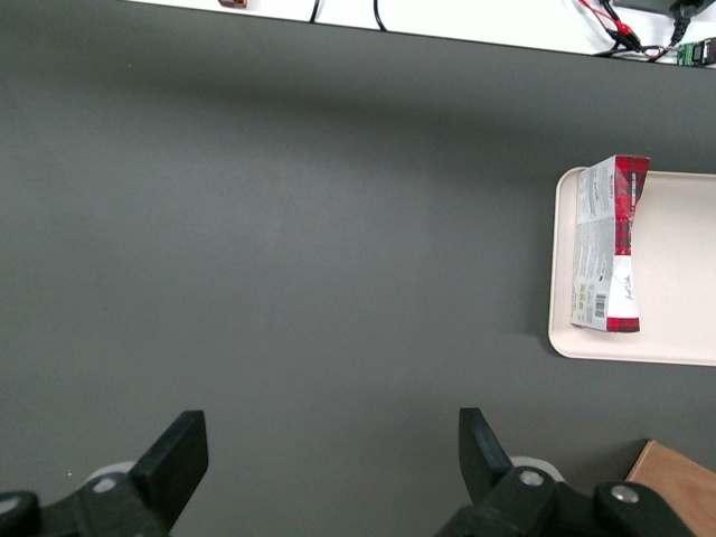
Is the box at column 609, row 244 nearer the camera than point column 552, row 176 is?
Yes.
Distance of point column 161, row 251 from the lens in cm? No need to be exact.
Approx. 62 centimetres.
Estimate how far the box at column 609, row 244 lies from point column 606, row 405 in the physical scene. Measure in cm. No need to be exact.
Approx. 24 centimetres.
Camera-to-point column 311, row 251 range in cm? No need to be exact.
Approx. 62 centimetres.
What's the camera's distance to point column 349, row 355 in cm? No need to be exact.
Approx. 62 centimetres.
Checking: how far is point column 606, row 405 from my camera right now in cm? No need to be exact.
Approx. 61 centimetres.
